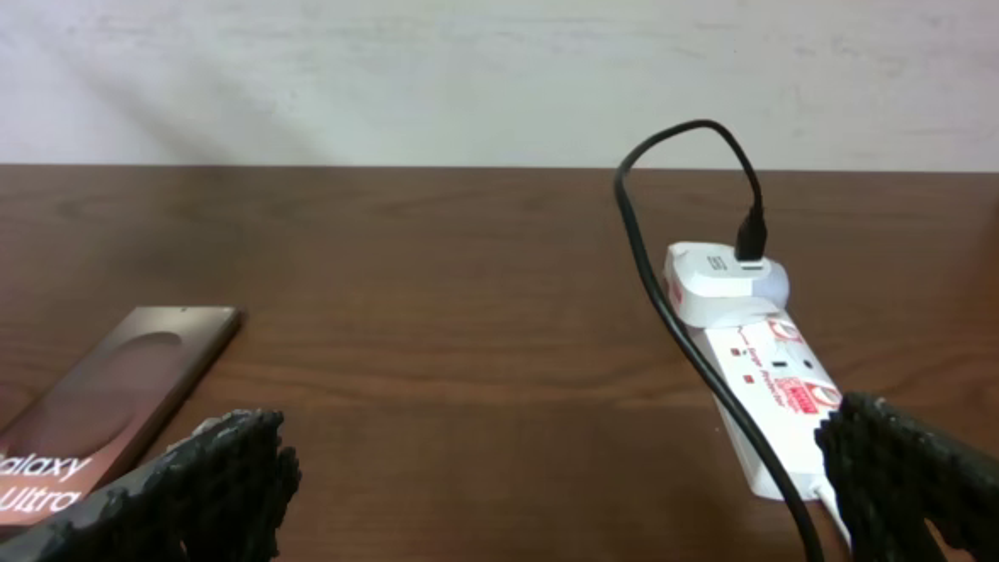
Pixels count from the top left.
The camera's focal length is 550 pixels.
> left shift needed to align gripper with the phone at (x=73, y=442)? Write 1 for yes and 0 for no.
1
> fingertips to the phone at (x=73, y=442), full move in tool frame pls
left: 0.245 m, down: 0.138 m, forward: 0.146 m
